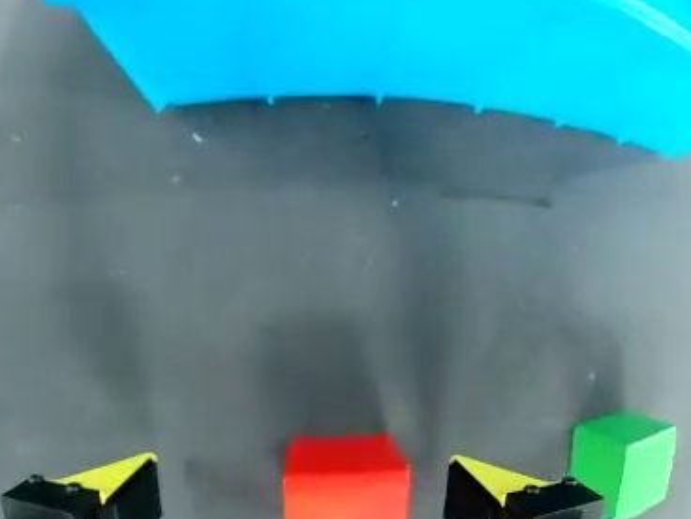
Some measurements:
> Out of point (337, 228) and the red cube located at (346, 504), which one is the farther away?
point (337, 228)
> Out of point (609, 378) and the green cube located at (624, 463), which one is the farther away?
point (609, 378)
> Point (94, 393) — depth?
roughly 9.9 cm
